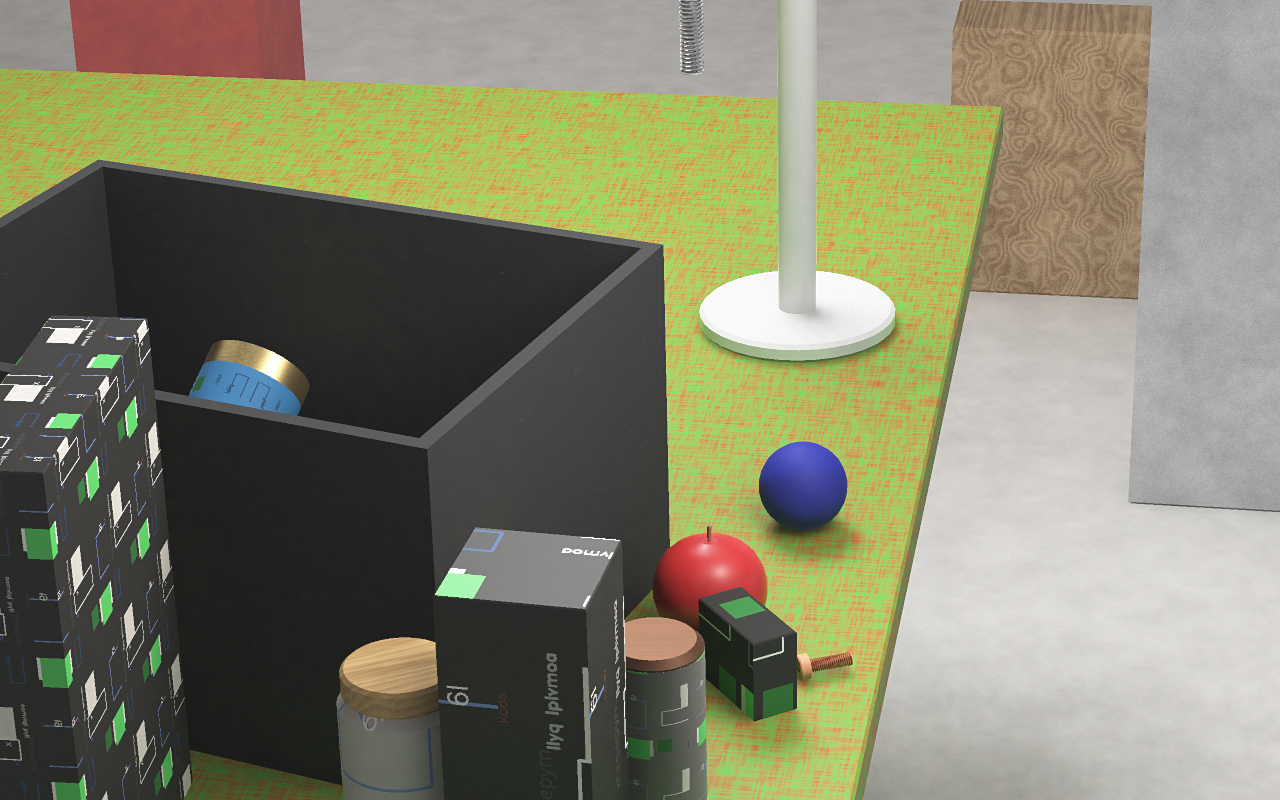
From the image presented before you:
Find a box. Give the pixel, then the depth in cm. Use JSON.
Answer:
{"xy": [749, 653], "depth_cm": 177.4}

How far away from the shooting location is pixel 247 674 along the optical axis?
1.74 m

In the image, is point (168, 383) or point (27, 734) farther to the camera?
point (168, 383)

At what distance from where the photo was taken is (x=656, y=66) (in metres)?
4.96

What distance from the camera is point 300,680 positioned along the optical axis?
1.72 m

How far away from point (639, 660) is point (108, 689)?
0.881ft

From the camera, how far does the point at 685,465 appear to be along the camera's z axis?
6.864ft

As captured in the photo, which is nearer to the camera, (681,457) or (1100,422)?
(681,457)

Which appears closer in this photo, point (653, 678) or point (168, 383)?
point (653, 678)

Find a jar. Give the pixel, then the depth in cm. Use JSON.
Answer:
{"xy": [390, 722], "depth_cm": 154.4}

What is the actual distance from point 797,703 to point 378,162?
0.95m

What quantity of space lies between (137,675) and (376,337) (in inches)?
15.71

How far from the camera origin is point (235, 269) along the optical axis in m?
2.00

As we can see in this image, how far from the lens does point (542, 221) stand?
8.192 ft

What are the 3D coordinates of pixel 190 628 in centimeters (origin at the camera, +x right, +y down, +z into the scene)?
(-25.0, 12.7, 173.9)

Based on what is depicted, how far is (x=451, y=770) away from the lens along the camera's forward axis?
1529mm

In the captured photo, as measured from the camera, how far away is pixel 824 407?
217.0 centimetres

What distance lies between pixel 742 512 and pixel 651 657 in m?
0.45

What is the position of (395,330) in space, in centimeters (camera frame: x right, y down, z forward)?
(-15.3, -4.4, 196.2)
